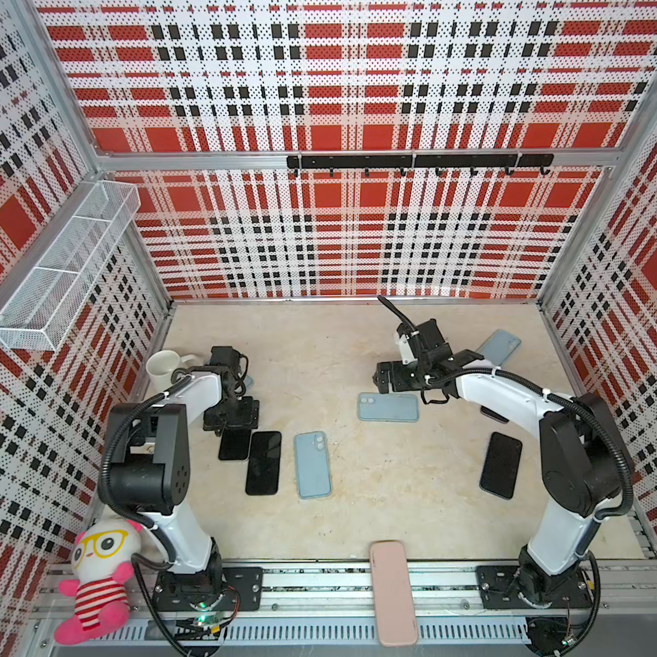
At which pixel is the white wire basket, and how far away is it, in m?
(36, 315), 0.695 m
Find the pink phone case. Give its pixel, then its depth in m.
(393, 598), 0.724 m
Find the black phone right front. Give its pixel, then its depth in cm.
(495, 473), 90.4 cm
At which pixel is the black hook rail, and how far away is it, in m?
(507, 162), 0.899 m
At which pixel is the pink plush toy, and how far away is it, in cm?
(98, 590), 69.6 cm
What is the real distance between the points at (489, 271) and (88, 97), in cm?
108.0
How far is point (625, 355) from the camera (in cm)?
93.3
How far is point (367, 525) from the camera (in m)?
0.826
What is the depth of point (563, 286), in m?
1.177
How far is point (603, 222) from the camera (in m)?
1.008
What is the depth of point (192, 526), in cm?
61.8
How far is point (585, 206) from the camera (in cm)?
102.2
